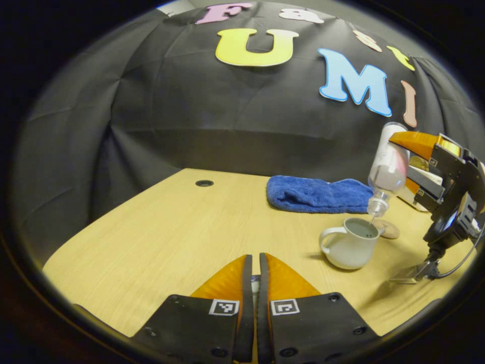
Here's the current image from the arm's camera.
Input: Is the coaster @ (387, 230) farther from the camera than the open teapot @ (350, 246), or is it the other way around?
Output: That's the coaster.
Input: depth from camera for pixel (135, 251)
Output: Approximately 19 cm.
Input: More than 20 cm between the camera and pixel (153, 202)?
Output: Yes.
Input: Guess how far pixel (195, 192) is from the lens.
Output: Approximately 44 cm.
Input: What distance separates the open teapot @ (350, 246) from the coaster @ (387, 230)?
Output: 22 cm or so.
